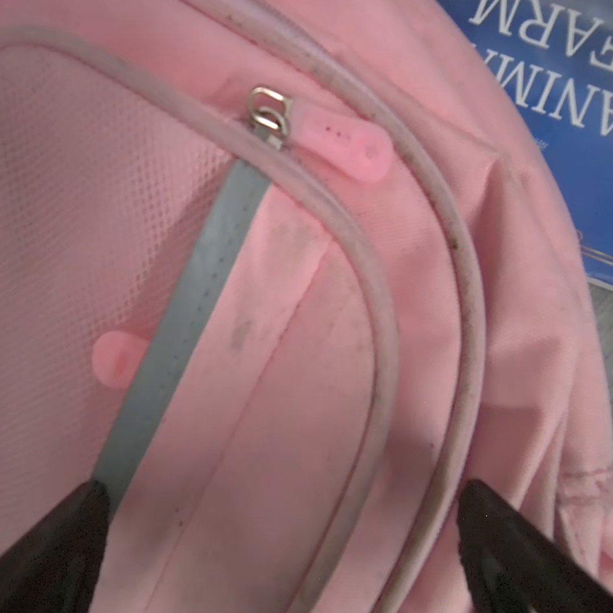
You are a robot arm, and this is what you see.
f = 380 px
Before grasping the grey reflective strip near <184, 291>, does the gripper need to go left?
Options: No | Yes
Yes
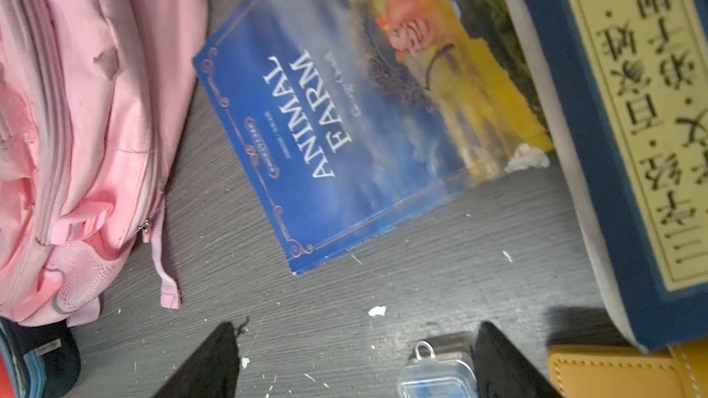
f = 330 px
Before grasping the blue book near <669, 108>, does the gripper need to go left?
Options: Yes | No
No
